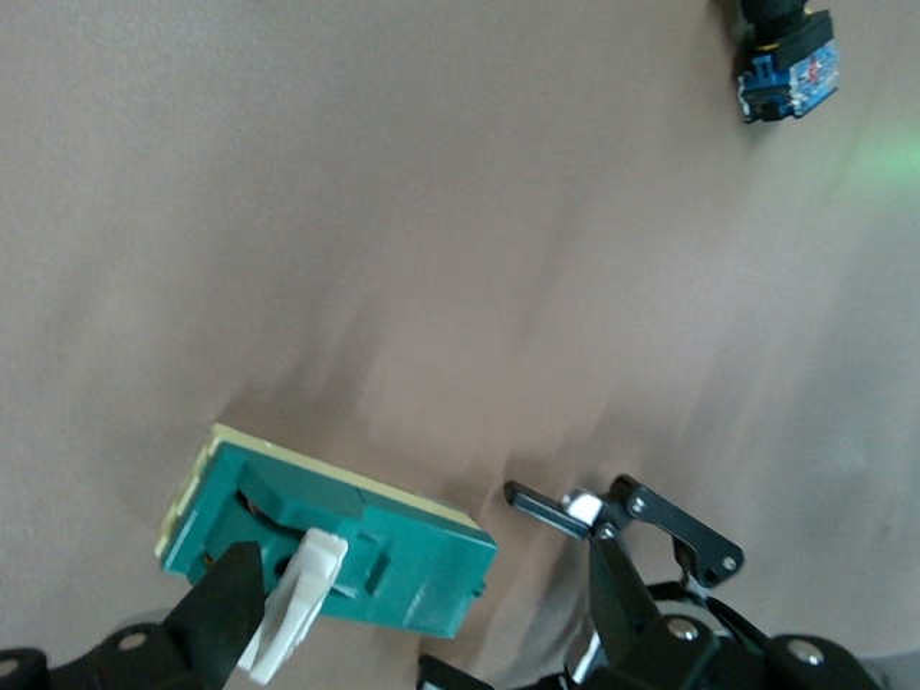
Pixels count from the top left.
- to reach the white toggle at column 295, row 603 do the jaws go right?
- nope
